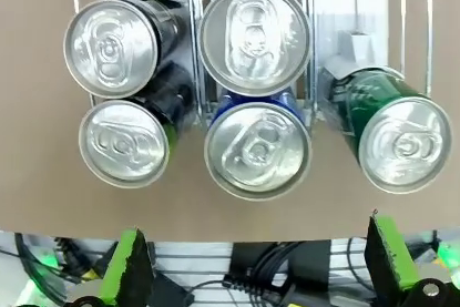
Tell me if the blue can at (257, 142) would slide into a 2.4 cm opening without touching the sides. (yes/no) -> no
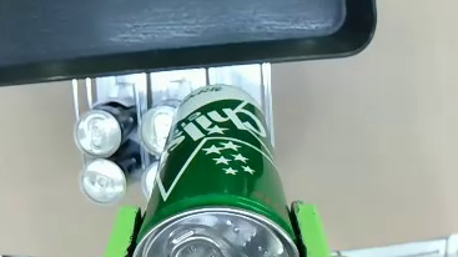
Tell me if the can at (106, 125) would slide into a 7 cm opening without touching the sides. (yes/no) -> yes
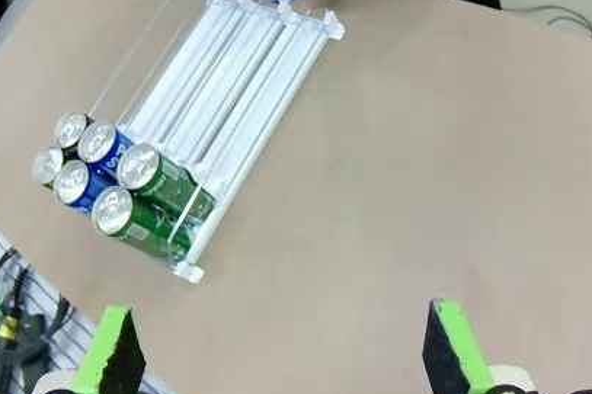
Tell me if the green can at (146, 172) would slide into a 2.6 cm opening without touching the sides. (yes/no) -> no
